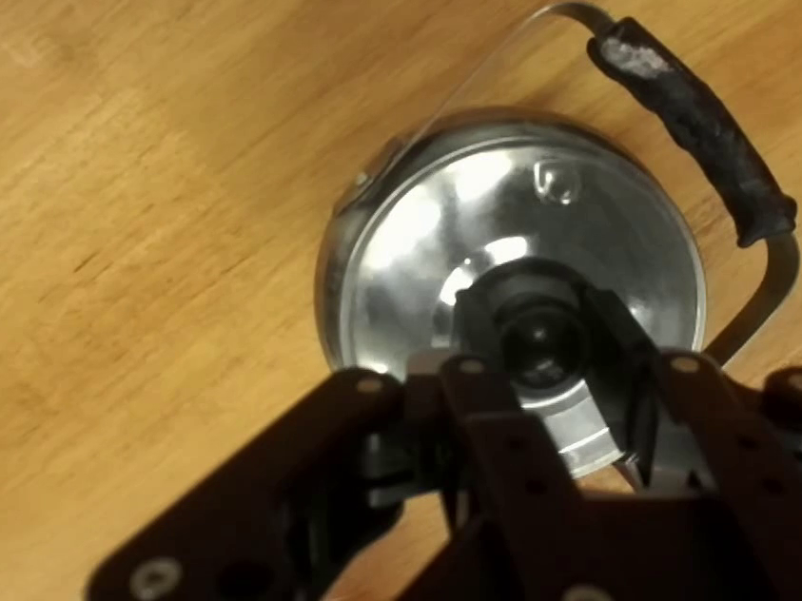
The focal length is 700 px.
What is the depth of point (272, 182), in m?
0.251
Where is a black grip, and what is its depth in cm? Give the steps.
Location: (628, 52)
Opposite edges: (614, 27), (778, 233)
Size in the image = sqrt((778 - 614)^2 + (233 - 27)^2) = 263 px
Actual size: about 7.4 cm
Depth = focal length * actual size / size in the image = 700 * 7.4 / 263 = 19.7 cm
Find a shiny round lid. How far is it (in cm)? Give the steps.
Location: (514, 188)
Opposite edges: (324, 259), (684, 223)
Size in the image = sqrt((684 - 324)^2 + (259 - 223)^2) = 362 px
Actual size: about 9.5 cm
Depth = focal length * actual size / size in the image = 700 * 9.5 / 362 = 18.4 cm
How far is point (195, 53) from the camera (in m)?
0.239
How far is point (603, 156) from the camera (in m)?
0.176
